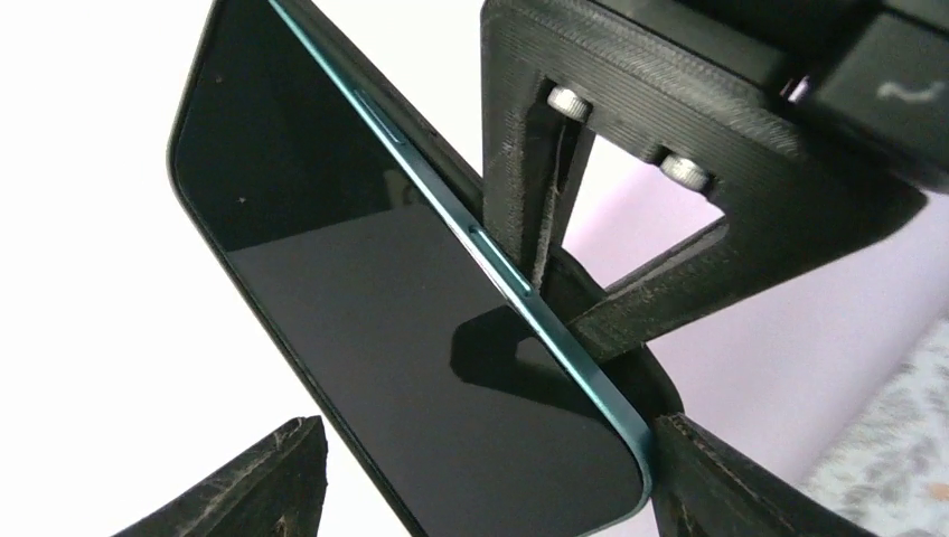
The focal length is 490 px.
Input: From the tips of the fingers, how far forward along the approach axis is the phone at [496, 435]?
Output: 0.011 m
